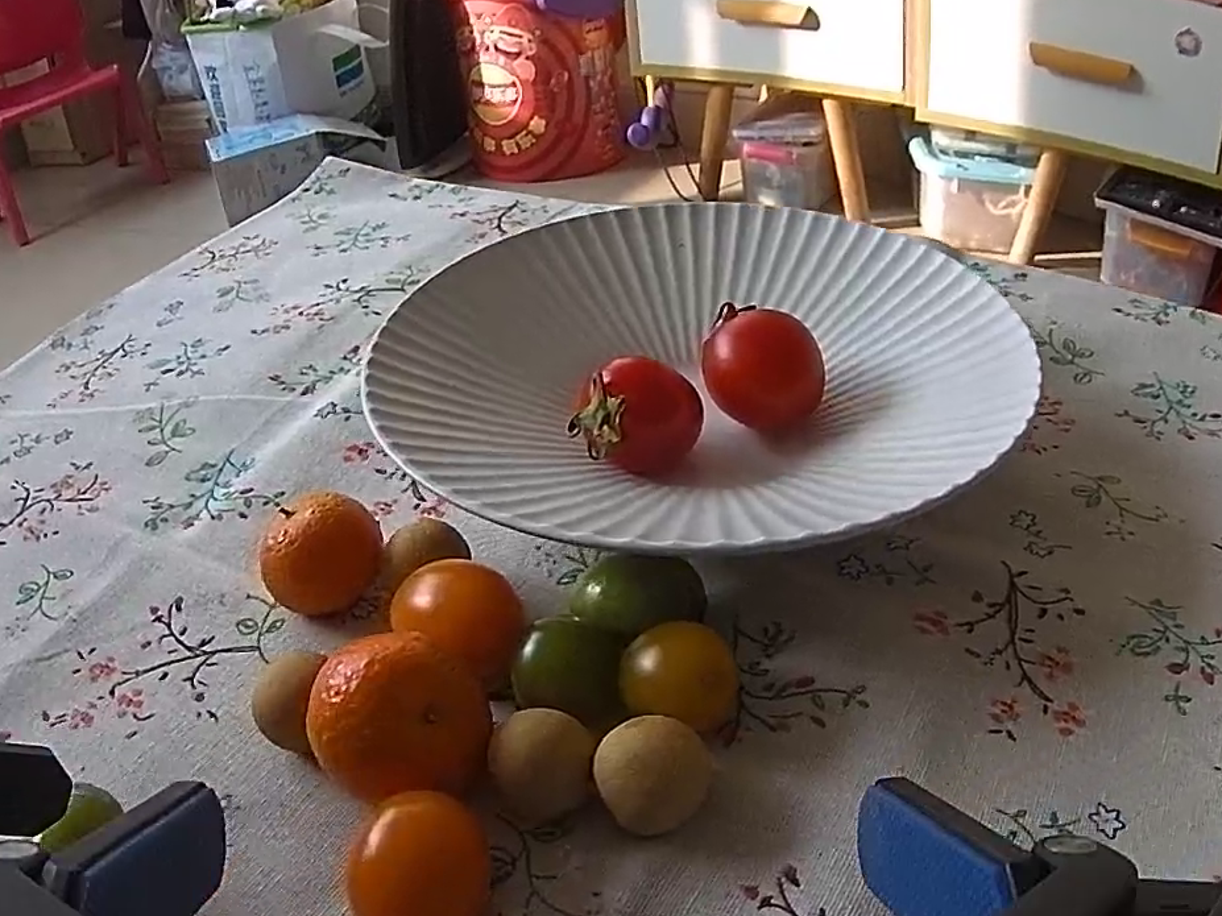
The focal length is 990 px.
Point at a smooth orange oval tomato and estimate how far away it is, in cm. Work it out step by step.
Location: (418, 874)
Edge pixels: (344, 877), (491, 877)
Span in the image = 491 − 344 = 147 px
Actual span ≈ 3.0 cm
Depth = focal length × actual span / span in the image = 990 × 3.0 / 147 = 20.2 cm
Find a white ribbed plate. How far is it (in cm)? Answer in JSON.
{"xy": [471, 469], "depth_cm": 26.5}
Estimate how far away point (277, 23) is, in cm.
140.2
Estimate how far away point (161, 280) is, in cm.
48.4
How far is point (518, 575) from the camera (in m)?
0.28
